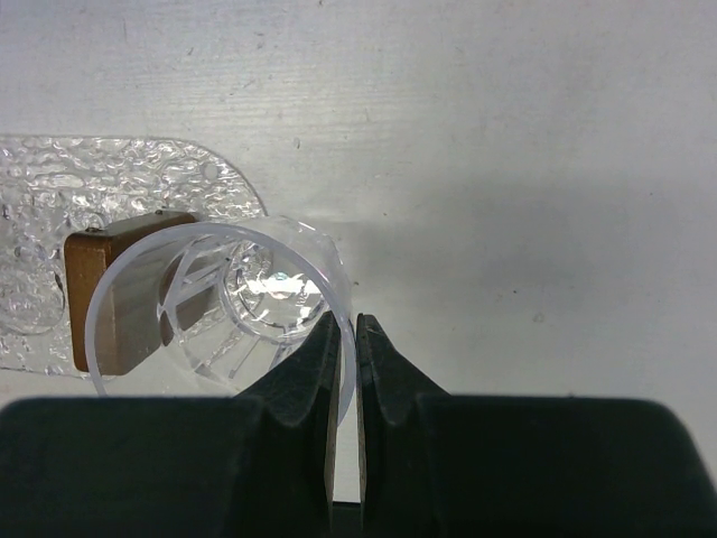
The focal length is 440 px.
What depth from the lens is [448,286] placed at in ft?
0.795

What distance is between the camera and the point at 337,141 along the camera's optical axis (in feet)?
0.751

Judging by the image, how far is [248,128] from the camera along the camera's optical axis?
0.231 meters

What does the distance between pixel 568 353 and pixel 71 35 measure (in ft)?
1.039

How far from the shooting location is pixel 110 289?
14.5cm

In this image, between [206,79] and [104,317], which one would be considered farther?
[206,79]

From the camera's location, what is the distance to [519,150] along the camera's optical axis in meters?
0.222

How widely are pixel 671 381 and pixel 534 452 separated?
0.275 m

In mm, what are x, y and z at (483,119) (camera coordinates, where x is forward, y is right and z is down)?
(220, 64, -74)

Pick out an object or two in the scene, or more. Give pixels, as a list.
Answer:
- clear plastic cup [213, 303]

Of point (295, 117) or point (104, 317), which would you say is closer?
point (104, 317)

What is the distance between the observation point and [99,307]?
0.472 ft

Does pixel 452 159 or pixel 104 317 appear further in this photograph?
pixel 452 159

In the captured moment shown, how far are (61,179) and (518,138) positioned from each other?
0.249 meters

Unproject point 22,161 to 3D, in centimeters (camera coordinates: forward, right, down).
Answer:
(24.4, -18.7, -5.9)

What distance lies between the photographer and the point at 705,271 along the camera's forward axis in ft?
0.751

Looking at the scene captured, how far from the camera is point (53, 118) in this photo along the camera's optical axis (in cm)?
23.8

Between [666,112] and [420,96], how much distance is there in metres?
0.119
